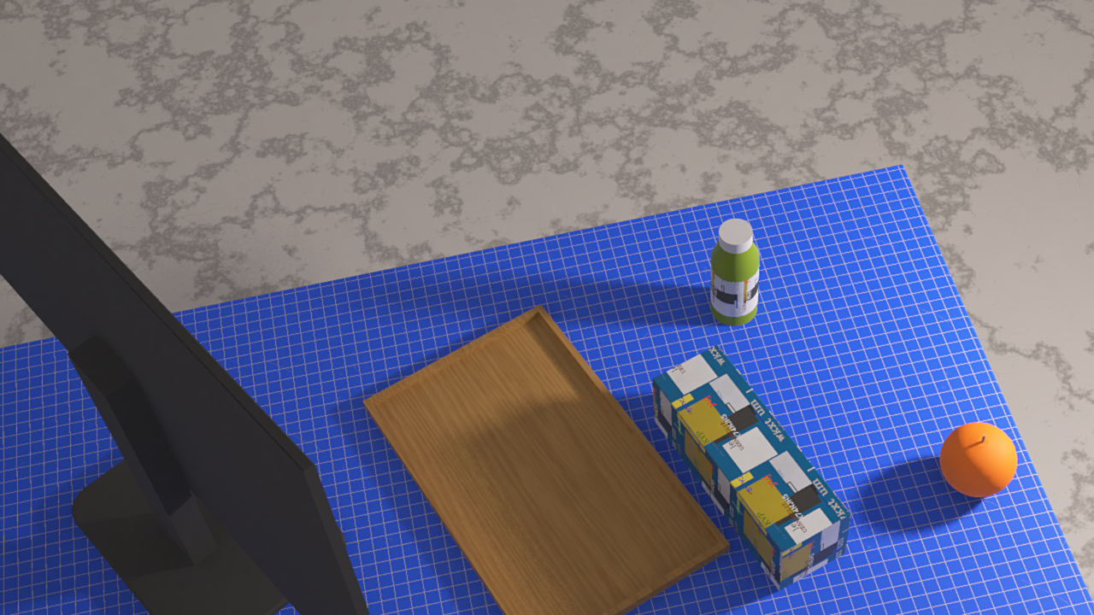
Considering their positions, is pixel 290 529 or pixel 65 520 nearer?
pixel 290 529

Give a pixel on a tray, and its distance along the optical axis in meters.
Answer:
[544,476], 1.495 meters

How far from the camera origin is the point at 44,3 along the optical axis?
113.48 inches

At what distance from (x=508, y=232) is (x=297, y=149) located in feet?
1.26

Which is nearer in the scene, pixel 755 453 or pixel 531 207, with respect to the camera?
pixel 755 453

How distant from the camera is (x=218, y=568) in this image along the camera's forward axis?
1457mm

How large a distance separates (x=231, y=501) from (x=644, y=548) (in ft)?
1.25

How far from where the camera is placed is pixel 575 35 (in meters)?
2.74

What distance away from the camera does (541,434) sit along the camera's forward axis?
1.52 meters

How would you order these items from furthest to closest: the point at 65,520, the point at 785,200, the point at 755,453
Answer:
the point at 785,200 → the point at 65,520 → the point at 755,453

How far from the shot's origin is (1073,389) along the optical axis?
2.27m

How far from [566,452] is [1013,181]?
1236 millimetres

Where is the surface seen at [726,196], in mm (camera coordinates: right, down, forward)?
(269, -168, 2517)

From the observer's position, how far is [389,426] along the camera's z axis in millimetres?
1538

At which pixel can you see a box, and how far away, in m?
[750,467], 1.406 m

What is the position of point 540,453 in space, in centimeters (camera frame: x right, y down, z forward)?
(-0.6, 13.2, 150.8)

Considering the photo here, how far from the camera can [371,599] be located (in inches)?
56.68

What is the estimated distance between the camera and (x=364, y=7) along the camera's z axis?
9.242 feet

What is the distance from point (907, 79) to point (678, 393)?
1329 millimetres
